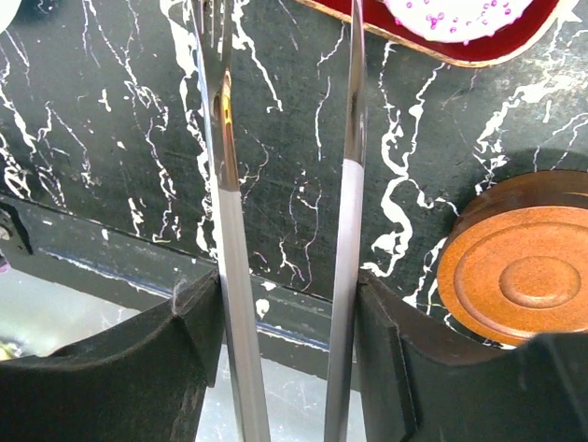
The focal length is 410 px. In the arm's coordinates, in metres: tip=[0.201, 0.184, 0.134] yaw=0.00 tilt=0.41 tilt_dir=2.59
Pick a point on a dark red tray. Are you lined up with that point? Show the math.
Dark red tray: pixel (487, 50)
Spot straight below the gripper: (287, 276)
Error right in the picture ≈ 0.055 m
Error up in the picture ≈ 0.058 m
Picture right, in the arm's axes = (cos(yaw), sin(yaw)) = (cos(0.00), sin(0.00)) = (1.000, 0.000)
Picture up, in the arm's axes = (-sin(yaw), cos(yaw)) = (0.000, 1.000)
Move = error right × picture right + error up × picture up = 0.055 × (1.000, 0.000) + 0.058 × (0.000, 1.000) = (0.055, 0.058) m
Target = tip + move = (0.201, 0.184) + (0.055, 0.058) = (0.256, 0.242) m
Length of the move = √(0.055² + 0.058²) = 0.080 m
Lined up (within 0.02 m)? 0.080 ≥ 0.02, so no
